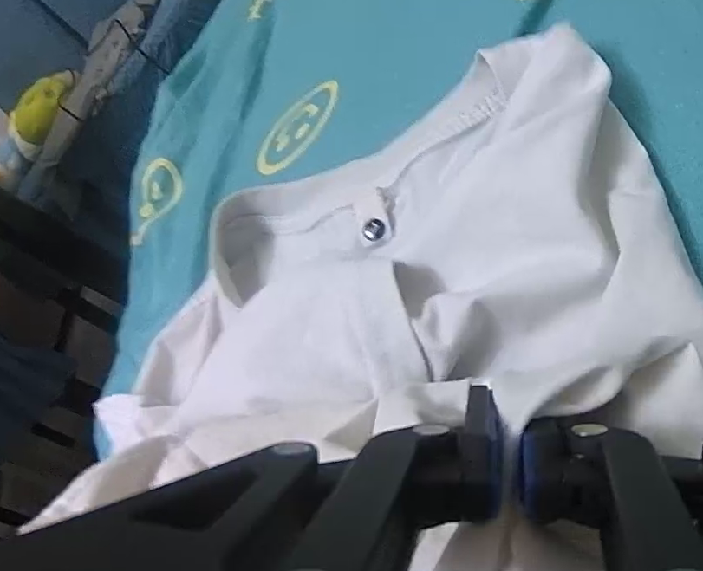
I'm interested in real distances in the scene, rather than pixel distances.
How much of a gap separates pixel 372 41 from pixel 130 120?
2.343ft

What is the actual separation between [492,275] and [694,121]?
0.10 metres

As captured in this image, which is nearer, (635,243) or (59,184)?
(635,243)

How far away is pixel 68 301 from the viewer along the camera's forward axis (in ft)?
5.01

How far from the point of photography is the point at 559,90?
0.728 ft

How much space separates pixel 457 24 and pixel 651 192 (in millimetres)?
204

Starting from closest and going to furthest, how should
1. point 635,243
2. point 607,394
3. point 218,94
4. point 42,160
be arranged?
point 607,394
point 635,243
point 218,94
point 42,160

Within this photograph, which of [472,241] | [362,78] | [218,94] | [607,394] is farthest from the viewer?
[218,94]

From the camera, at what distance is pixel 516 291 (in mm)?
183

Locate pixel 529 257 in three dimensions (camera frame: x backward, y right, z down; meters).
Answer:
(-0.195, 0.055, -0.009)

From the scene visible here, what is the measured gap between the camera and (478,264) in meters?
0.21

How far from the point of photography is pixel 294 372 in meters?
0.20

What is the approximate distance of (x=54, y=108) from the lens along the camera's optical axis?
1120 mm

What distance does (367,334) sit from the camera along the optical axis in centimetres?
18.4

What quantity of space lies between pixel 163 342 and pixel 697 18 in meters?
0.33

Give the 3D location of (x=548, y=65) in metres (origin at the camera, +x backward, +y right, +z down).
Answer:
(-0.232, 0.074, -0.086)

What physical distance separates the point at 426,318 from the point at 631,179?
0.284 ft

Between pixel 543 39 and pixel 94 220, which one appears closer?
pixel 543 39

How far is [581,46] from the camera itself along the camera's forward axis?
8.95 inches

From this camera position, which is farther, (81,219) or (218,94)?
(81,219)

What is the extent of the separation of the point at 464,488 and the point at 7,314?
65.73 inches

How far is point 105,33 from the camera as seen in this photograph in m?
1.05

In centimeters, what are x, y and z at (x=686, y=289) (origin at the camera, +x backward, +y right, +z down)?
(-15.9, 9.1, 0.2)
